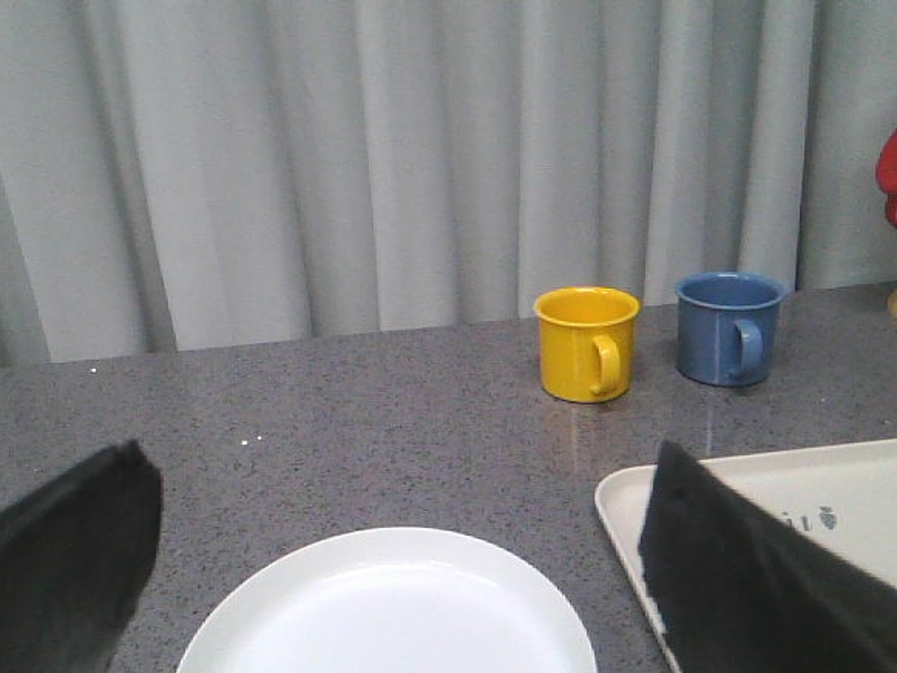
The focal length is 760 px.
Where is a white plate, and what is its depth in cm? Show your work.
Position in the image: (388, 633)
Edges: (196, 634), (585, 634)
Span in the image = 585 - 196 = 389 px
True span ≈ 18.4 cm
Depth = focal length × true span / span in the image = 760 × 18.4 / 389 = 35.9 cm
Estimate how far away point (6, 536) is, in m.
0.075
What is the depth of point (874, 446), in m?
0.466
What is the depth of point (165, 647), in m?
0.390
